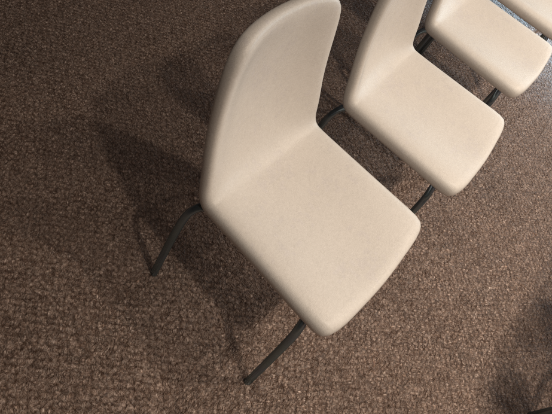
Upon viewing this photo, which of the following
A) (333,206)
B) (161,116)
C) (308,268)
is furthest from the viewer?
(161,116)

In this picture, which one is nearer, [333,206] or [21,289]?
[333,206]

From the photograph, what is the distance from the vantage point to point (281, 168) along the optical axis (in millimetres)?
1384

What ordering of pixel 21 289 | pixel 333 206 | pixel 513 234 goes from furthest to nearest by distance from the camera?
pixel 513 234 > pixel 21 289 > pixel 333 206

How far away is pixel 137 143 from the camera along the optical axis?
5.94 feet

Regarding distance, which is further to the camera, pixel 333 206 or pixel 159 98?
pixel 159 98

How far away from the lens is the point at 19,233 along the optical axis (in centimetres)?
154

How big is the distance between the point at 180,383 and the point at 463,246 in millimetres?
1174

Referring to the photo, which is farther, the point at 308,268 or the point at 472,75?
the point at 472,75

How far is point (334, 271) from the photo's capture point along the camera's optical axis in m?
1.28

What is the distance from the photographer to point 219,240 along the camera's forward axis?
5.70 ft

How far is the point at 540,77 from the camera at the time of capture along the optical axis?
2.82 metres

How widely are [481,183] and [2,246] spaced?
6.00 ft

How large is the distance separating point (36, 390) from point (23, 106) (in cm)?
91

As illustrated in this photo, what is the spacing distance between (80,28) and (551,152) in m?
2.20

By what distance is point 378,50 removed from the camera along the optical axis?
1639mm

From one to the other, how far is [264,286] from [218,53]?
3.32ft

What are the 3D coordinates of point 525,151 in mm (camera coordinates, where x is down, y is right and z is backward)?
(-259, 1164, -2460)

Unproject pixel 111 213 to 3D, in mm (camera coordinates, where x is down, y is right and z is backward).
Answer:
(21, -518, -1660)

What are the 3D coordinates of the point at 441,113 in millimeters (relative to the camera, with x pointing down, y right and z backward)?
(-306, 542, -1702)

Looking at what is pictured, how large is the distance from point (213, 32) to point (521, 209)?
4.97ft

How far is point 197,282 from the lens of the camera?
1.65 m

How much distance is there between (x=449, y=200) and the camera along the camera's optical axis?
2.15m
